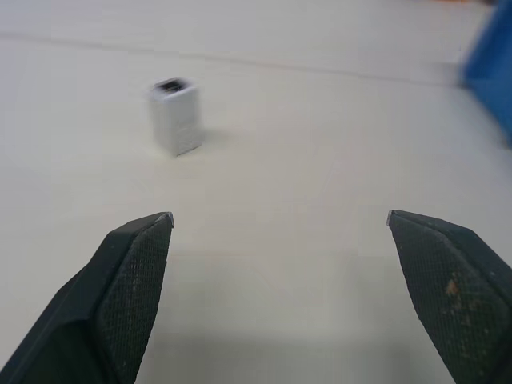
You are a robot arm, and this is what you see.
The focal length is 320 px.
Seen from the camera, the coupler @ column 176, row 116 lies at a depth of 6 in.
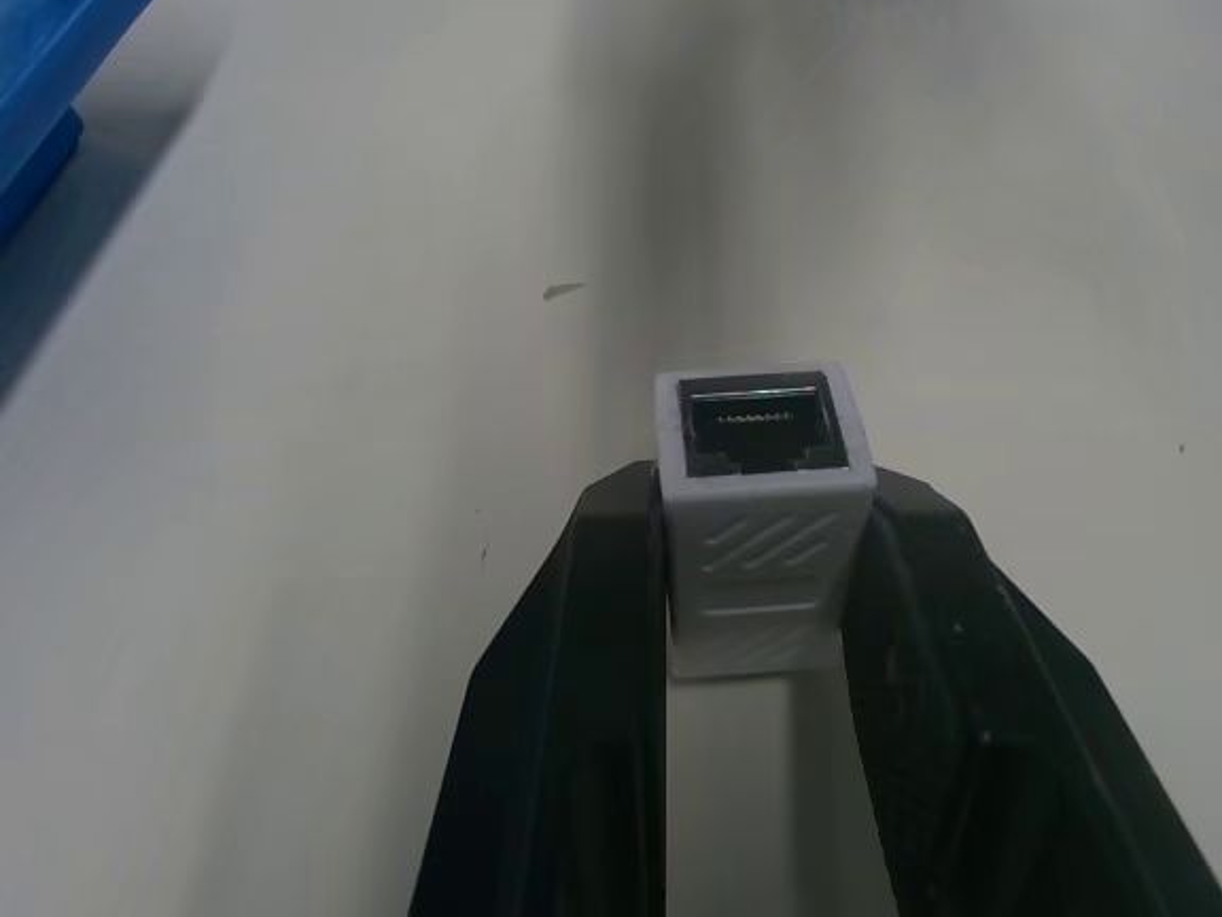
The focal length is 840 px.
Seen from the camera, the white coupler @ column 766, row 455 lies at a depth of 3 in.
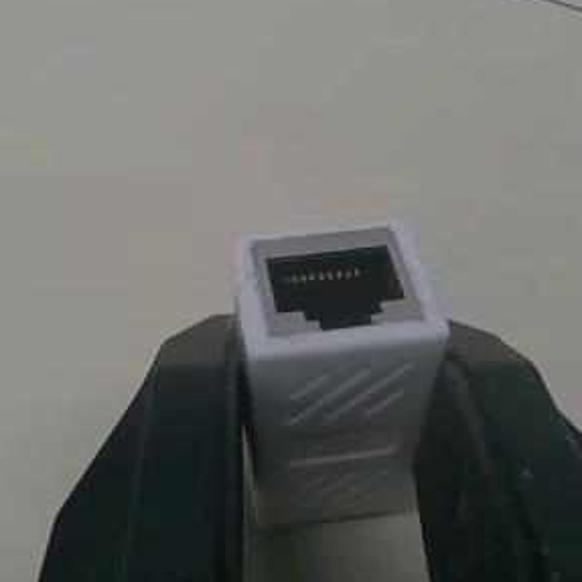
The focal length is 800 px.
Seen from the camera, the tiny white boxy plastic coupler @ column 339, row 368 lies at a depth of 3 in.
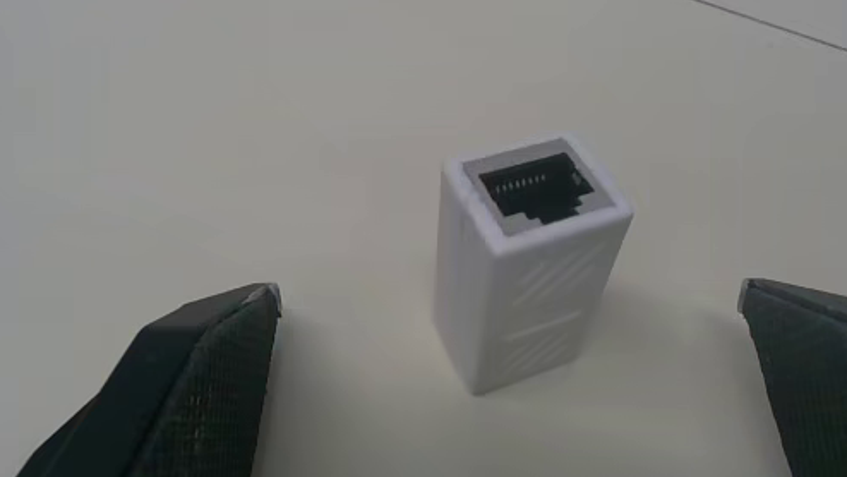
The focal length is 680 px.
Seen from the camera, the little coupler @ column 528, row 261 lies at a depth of 3 in.
